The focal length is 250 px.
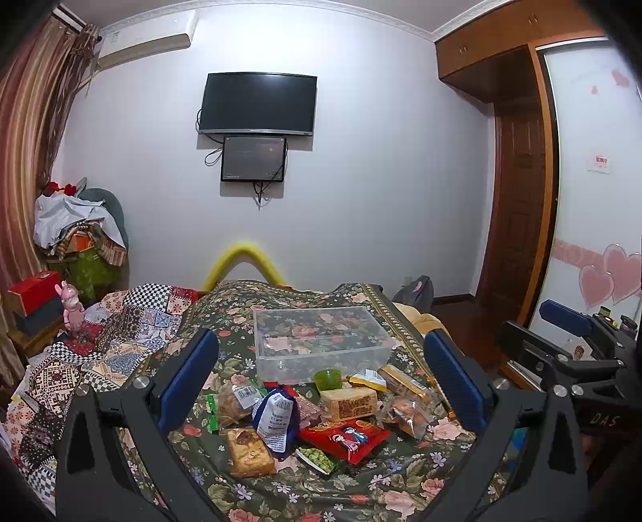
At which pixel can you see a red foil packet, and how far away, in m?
[345,436], 0.244 m

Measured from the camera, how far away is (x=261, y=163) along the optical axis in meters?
1.38

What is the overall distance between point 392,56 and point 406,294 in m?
1.87

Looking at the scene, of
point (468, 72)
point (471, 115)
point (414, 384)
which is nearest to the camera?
point (414, 384)

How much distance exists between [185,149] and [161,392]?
1675 mm

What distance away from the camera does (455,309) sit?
2.03 meters

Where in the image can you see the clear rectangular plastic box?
(321, 341)

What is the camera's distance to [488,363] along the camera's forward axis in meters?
1.25

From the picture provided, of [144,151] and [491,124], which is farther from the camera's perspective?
[491,124]

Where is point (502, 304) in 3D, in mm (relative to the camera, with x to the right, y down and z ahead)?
(1610, 402, 1736)

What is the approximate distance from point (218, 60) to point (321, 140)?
3.173ft

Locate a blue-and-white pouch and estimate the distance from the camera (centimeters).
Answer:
(277, 422), 25.2 centimeters

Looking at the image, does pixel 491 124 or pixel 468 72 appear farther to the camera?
pixel 491 124

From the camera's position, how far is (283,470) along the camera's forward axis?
0.23m

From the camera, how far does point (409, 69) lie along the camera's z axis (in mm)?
1445

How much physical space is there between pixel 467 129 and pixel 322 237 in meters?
1.65

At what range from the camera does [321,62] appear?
1317 millimetres

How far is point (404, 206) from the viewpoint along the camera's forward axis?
176.0 centimetres

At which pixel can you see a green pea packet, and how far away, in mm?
(319, 460), 227 mm

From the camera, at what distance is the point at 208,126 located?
4.061ft

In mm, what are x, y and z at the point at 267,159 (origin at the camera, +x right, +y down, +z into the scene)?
(-327, -605, 1383)
